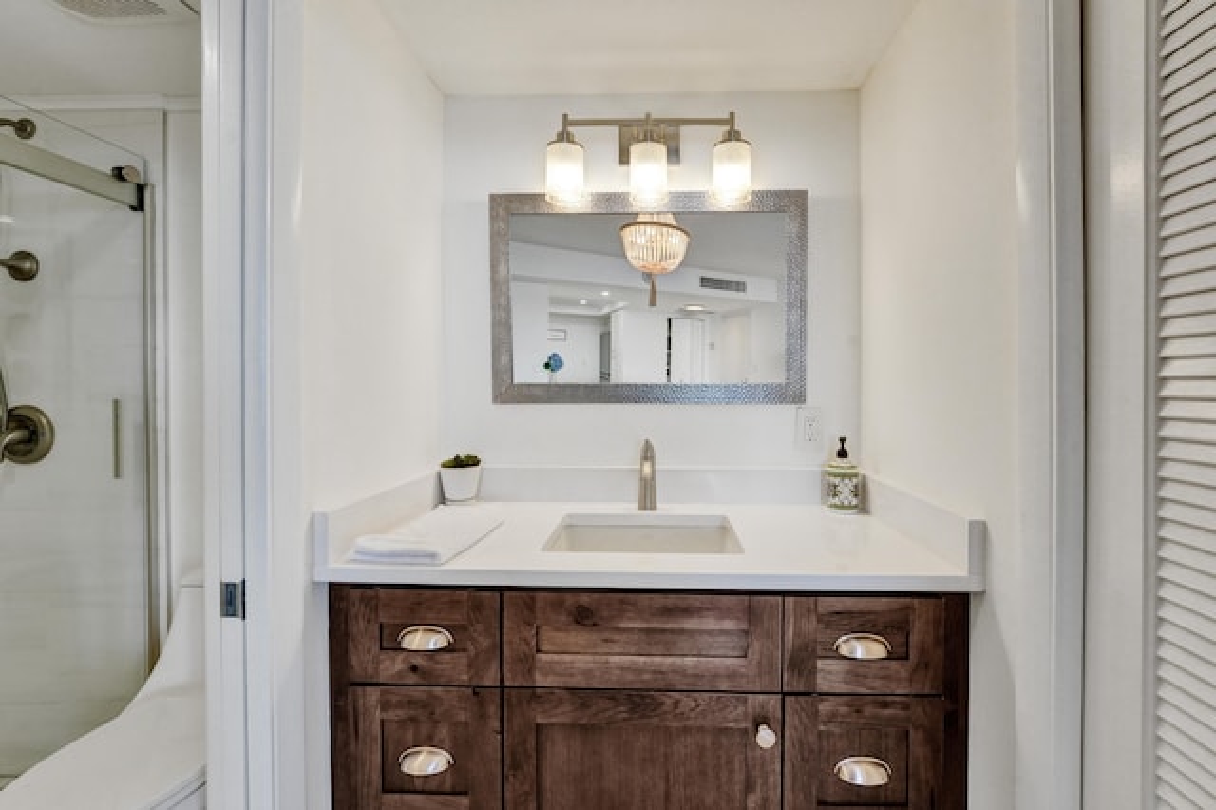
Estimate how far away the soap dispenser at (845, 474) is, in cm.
180.3
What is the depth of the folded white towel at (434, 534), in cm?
142.2
